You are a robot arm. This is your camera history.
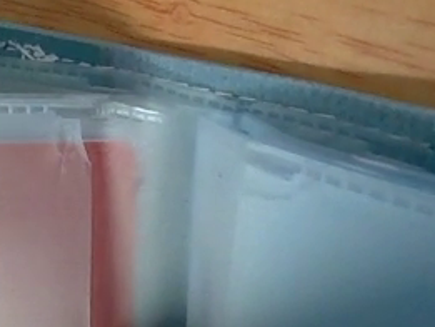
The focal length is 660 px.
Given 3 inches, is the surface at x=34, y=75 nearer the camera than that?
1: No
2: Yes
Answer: 1
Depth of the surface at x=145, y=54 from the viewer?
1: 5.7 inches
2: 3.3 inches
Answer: 2
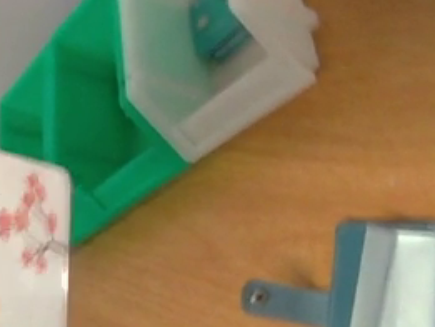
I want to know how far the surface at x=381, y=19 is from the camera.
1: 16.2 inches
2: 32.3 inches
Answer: 1
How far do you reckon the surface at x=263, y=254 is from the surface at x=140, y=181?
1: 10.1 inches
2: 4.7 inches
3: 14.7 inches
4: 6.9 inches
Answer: 2
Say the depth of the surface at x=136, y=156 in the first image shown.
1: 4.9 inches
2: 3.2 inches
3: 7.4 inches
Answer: 2
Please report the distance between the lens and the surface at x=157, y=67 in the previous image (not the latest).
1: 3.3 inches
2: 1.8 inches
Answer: 1
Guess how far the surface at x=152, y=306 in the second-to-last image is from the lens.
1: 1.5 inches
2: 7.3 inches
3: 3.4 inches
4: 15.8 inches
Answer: 3
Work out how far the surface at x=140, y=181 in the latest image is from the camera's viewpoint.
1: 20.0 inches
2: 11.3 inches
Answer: 1
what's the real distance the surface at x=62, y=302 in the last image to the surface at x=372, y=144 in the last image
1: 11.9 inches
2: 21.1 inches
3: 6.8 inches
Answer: 1
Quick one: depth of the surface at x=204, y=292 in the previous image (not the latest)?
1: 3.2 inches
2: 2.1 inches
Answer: 1
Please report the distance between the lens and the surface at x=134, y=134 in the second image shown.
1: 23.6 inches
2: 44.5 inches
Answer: 1
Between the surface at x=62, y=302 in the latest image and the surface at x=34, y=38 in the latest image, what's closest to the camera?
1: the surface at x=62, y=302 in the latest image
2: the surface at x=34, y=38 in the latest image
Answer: 1
